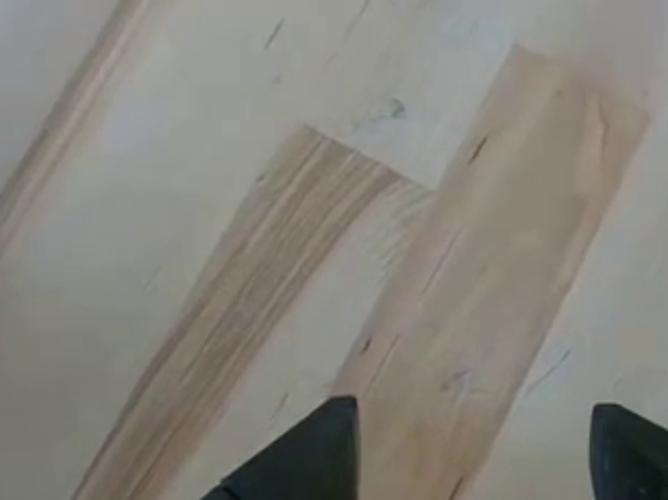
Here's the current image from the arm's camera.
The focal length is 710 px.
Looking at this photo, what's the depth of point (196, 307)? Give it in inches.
Its depth is about 7.3 inches.

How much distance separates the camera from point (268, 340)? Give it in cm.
It's 18.3 centimeters away.

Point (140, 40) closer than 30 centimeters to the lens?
yep

